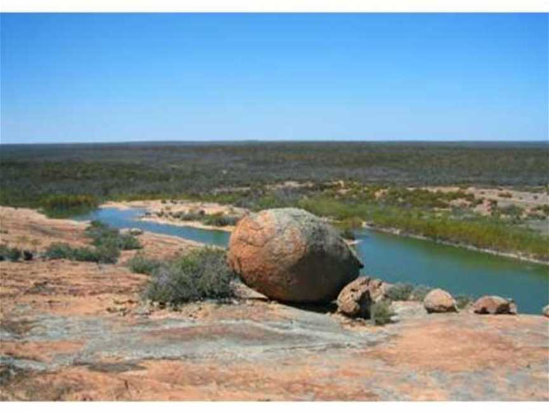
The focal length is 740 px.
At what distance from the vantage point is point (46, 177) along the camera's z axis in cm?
5562

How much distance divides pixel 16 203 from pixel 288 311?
29114 millimetres

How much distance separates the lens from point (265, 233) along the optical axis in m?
12.3

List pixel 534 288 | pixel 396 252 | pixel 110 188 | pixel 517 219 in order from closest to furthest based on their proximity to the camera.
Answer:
pixel 534 288 < pixel 396 252 < pixel 517 219 < pixel 110 188

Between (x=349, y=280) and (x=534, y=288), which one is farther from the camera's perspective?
(x=534, y=288)

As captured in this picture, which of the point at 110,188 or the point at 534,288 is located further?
the point at 110,188

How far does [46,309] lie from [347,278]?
16.5 ft

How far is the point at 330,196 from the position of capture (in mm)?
42000

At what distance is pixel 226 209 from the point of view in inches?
1420

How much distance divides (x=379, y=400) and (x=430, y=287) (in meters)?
10.5

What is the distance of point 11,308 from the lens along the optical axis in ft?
39.3

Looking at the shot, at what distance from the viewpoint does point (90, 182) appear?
5147 cm

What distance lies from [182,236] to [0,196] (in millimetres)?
16531

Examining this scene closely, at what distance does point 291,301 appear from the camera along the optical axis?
12562 mm

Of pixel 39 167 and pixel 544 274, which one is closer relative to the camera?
pixel 544 274

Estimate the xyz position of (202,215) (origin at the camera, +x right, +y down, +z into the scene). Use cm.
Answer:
(-325, 44, 3331)

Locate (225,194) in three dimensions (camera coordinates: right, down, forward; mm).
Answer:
(-2880, -650, 43188)

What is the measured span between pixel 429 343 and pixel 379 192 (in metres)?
34.2

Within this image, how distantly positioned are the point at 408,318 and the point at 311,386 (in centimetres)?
432

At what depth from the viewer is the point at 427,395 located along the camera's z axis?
27.0 feet

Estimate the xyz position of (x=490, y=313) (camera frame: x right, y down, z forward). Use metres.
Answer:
(3.70, 1.85, 12.66)

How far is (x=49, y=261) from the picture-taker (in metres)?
17.8

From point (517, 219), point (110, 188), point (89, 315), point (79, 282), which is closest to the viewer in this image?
point (89, 315)
